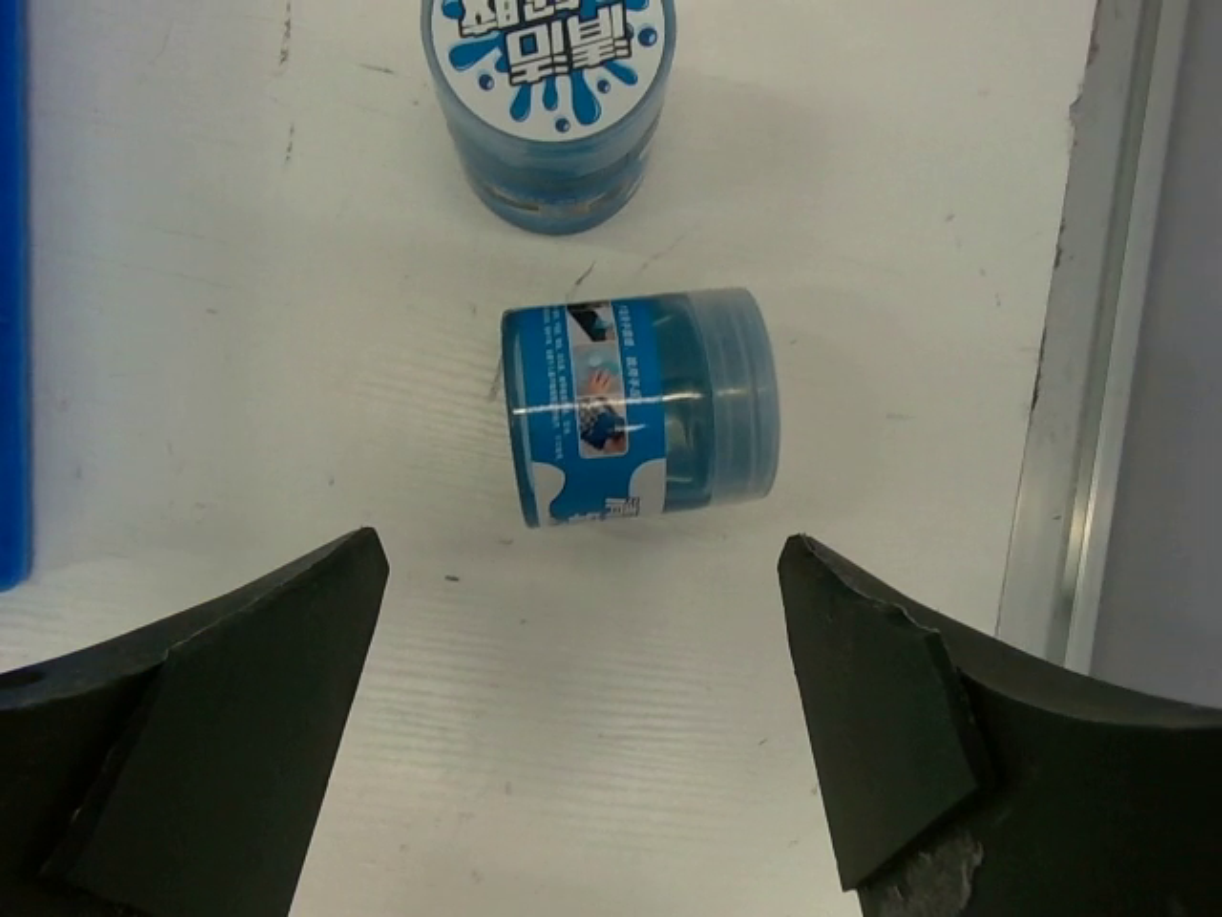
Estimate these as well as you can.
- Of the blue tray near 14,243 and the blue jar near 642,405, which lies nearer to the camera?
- the blue jar
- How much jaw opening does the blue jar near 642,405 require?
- 2.8 in
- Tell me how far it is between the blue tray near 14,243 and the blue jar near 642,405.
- 8.4 in
